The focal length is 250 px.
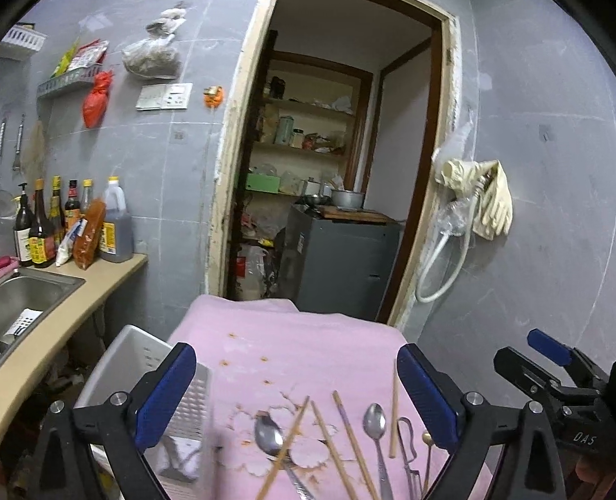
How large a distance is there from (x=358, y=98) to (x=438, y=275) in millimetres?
1625

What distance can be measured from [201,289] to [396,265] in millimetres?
748

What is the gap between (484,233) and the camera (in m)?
0.654

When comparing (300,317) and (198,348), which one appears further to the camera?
(300,317)

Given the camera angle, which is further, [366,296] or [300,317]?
[366,296]

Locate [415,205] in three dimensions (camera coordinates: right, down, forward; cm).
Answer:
(41.4, -17.8, 90.3)

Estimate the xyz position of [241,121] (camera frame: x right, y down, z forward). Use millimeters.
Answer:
(-197, -399, 684)

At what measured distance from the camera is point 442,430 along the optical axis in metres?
0.059

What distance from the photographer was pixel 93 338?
58.9 cm

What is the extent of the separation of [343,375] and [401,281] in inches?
25.09

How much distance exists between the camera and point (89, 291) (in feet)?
1.382

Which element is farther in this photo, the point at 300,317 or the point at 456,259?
the point at 456,259

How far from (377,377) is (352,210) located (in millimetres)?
1012

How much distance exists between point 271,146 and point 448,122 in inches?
55.39

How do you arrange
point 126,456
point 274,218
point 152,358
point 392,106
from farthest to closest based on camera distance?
point 274,218, point 392,106, point 152,358, point 126,456

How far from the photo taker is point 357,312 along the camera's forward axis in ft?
4.352

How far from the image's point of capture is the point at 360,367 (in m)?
0.416

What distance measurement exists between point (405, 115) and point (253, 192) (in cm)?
124.3

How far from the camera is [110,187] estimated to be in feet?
1.796

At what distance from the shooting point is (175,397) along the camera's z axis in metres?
0.075

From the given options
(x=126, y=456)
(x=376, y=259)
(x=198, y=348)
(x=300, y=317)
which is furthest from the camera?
(x=376, y=259)

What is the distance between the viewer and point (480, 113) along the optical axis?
2.272 feet

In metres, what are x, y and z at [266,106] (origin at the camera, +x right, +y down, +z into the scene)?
(-0.306, -1.133, 1.736)
